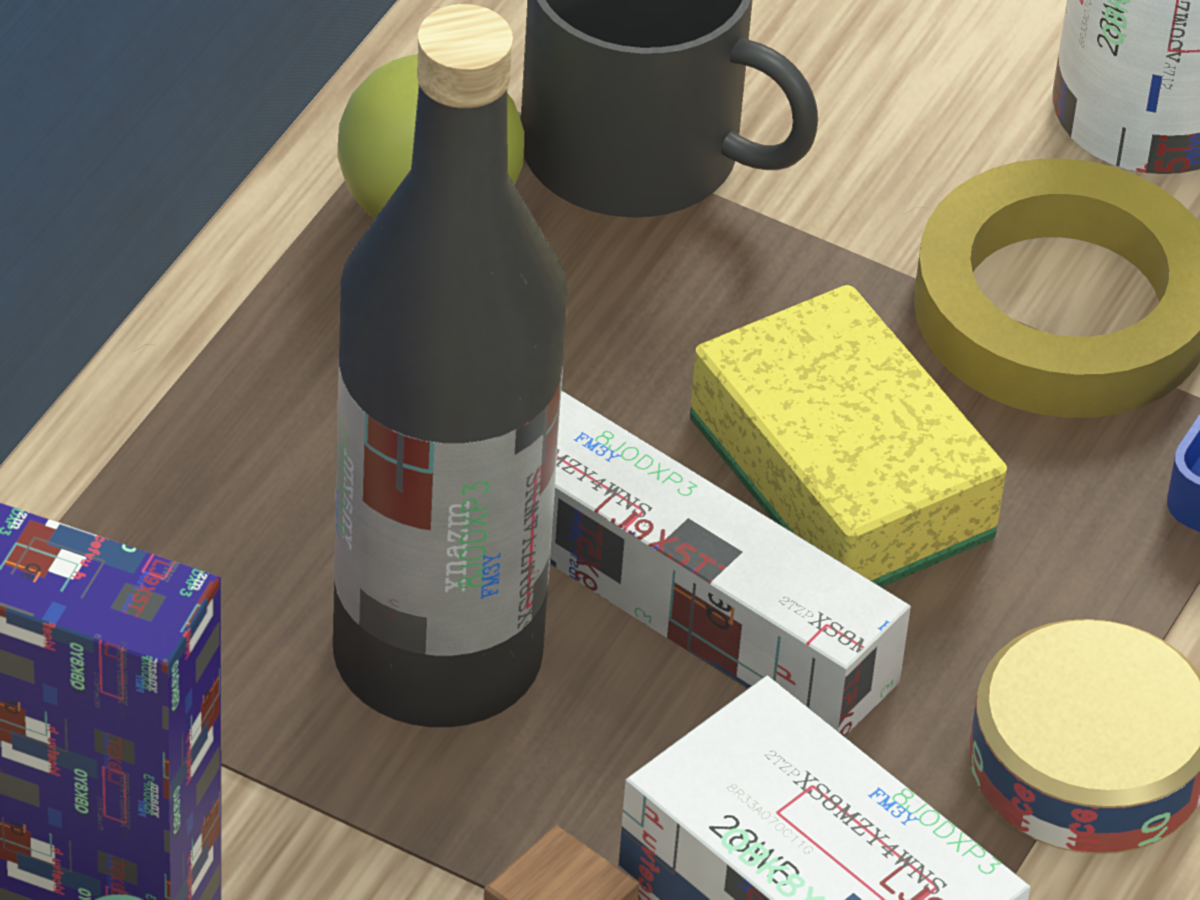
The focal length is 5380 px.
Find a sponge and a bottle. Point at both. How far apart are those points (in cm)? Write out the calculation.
Sponge: pixel (847, 438), depth: about 196.0 cm
Bottle: pixel (448, 408), depth: about 178.6 cm
Gap across the image: about 14.1 cm
Depth gap = 196.0 - 178.6 = 17.4 cm
Straight-line distance = sqrt(gap across the image^2 + depth gap^2) = sqrt(14.1^2 + 17.4^2) = 22.4 cm
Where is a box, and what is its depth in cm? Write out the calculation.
Pixel: (719, 574)
Opposite edges: (555, 478), (893, 687)
Size in the image = sqrt((893 - 555)^2 + (687 - 478)^2) = 397 px
Physical size: about 14.2 cm
Depth = focal length * physical size / size in the image = 5380 * 14.2 / 397 = 192.4 cm
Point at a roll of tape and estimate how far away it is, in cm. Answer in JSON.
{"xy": [1042, 357], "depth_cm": 201.4}
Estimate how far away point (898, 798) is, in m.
1.81
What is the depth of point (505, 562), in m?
1.85
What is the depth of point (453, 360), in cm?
177.1
